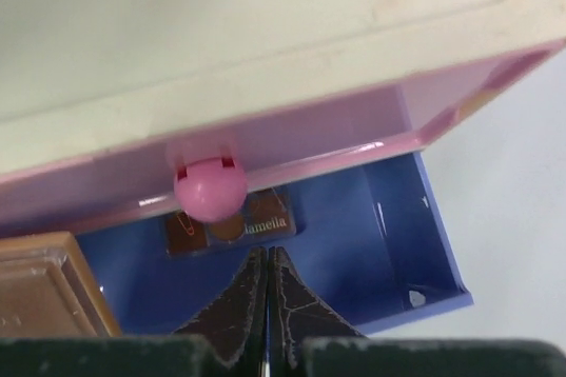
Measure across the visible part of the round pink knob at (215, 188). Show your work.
True size ≈ 1.8 cm
Edge pixels: (179, 200), (245, 180)
Apparent size = √((245 − 179)² + (200 − 180)²) = 69 px
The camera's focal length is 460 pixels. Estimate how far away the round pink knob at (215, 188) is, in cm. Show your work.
Distance from the camera = focal length × true size / apparent size = 460 × 1.8 / 69 = 12.0 cm
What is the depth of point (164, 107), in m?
0.083
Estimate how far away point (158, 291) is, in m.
0.224
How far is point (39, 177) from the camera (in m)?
0.085
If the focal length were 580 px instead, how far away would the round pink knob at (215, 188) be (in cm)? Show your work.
Distance from the camera = focal length × true size / apparent size = 580 × 1.8 / 69 = 15.1 cm
